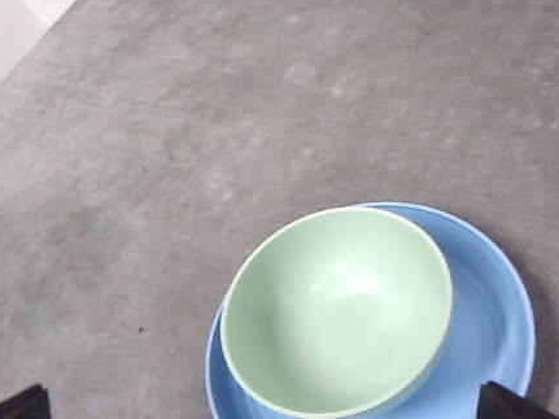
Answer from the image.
Please say whether the plate at pixel (x=493, y=343) appears left or right of the bowl at pixel (x=337, y=311) in the photo.
A. right B. left
A.
Would the fingertips stop short of being level with the bowl at pixel (x=337, y=311) if the gripper moved 5 inches the way it points?
A. No B. Yes
B.
Would a 14 inches forward shift leave the gripper's fingertips short of the plate at pixel (x=493, y=343)?
A. No B. Yes
A.
